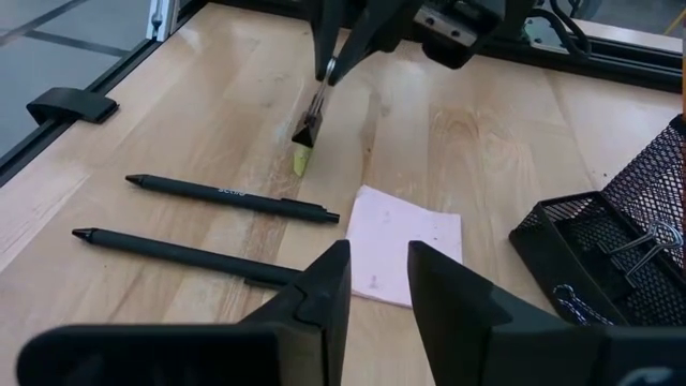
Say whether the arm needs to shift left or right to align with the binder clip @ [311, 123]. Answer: left
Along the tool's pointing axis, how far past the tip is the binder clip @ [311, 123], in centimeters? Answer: 15.3
